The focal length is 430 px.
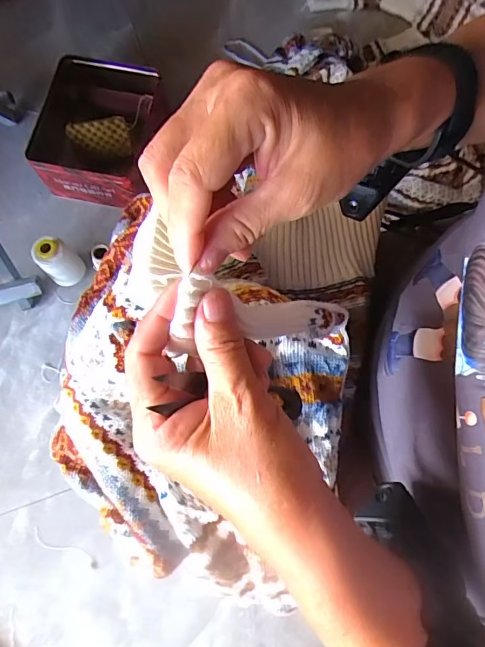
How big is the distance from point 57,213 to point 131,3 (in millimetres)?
448

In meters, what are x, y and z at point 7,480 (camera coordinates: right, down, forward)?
(-0.378, 0.253, 0.686)

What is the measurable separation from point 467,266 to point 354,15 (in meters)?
0.894

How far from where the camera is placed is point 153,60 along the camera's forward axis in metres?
0.859

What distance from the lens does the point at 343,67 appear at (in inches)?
29.00

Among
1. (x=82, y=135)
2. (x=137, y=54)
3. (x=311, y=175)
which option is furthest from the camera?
(x=137, y=54)

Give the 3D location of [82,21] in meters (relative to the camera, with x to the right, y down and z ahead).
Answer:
(-0.307, -0.581, 0.821)

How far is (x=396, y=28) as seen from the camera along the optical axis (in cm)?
87.7

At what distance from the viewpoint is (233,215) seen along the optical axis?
19.4cm

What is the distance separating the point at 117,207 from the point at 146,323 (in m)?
0.655

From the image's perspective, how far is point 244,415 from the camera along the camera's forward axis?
0.183 metres

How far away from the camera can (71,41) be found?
83.8 cm

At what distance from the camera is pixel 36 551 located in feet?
2.181

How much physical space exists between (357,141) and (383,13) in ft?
2.953

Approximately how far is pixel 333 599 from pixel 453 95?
0.256m

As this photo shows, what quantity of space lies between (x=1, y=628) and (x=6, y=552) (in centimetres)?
10.4

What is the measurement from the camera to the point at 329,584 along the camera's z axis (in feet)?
0.572

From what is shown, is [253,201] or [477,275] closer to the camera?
[253,201]

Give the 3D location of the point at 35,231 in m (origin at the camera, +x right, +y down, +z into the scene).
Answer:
(-0.380, -0.169, 0.784)

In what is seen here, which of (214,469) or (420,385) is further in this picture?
(420,385)

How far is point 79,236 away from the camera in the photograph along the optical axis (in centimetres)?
79.5

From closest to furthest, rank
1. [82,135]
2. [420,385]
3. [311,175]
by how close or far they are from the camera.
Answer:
[311,175] < [420,385] < [82,135]

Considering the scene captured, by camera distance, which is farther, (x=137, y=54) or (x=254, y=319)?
(x=137, y=54)
